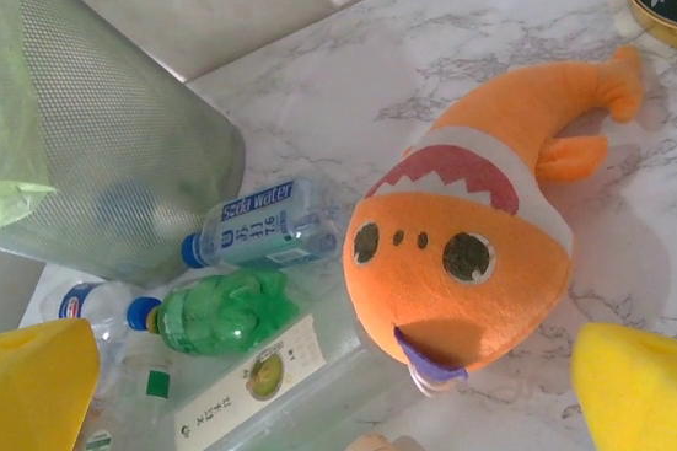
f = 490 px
- Poking the orange fish toy so it drifts away from the blue-labelled bottle at x=286, y=224: left or right side, as the camera sees it?
- left
- From the wrist camera's view, which side of the orange fish toy faces toward the gripper: right or left?
- left
